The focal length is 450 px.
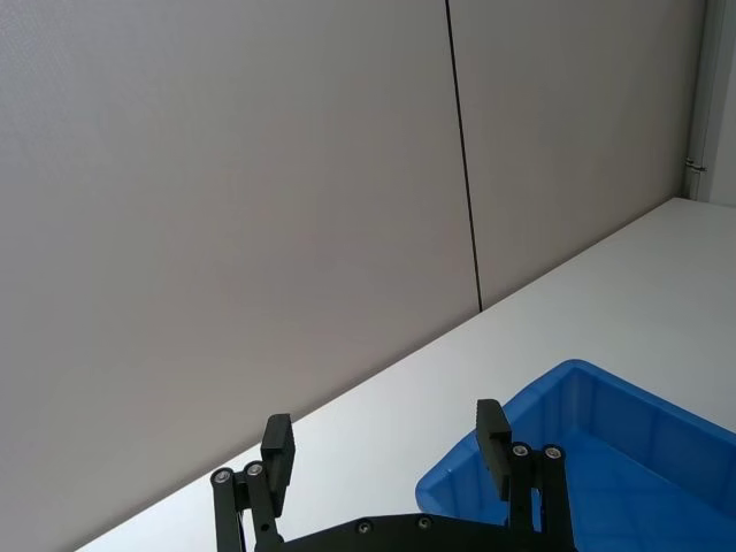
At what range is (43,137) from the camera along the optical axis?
286 mm

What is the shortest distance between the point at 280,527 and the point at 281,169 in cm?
28.5

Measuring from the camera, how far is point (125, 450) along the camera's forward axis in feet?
1.221

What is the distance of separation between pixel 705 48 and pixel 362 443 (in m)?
0.685

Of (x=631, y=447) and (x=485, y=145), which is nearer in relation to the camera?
(x=631, y=447)

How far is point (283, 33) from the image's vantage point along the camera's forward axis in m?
0.347

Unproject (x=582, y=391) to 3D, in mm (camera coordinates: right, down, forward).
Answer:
(165, 95, 349)

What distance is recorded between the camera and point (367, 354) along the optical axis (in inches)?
19.01

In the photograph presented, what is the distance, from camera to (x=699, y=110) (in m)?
0.642

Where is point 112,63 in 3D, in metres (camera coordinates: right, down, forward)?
(-0.169, -0.135, 0.295)

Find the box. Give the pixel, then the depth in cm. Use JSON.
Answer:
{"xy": [598, 450], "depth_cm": 35.3}

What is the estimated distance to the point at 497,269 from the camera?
0.552 m

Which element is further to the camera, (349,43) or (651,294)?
(651,294)

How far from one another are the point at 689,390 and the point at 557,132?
310 mm

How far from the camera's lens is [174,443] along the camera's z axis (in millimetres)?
394

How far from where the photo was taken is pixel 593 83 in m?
0.545

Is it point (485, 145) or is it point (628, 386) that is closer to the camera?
point (628, 386)

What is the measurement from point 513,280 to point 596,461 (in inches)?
10.41
